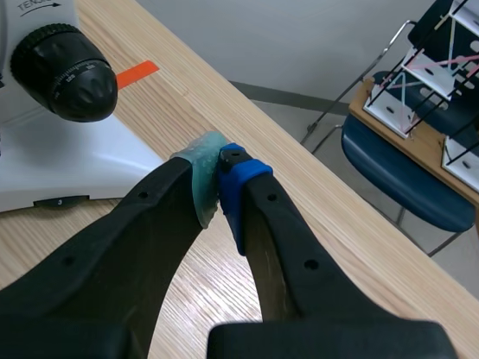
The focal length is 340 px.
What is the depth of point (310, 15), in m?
1.175
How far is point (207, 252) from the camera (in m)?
0.330
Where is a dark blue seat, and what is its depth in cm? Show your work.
Pixel: (386, 166)
Edge pixels: (342, 135), (468, 228)
Size in pixels = sqrt((468 - 342)^2 + (228 - 135)^2) = 157 px
Real size: about 42.4 cm
Depth = focal length * real size / size in pixels = 340 * 42.4 / 157 = 91.8 cm
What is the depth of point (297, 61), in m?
1.355
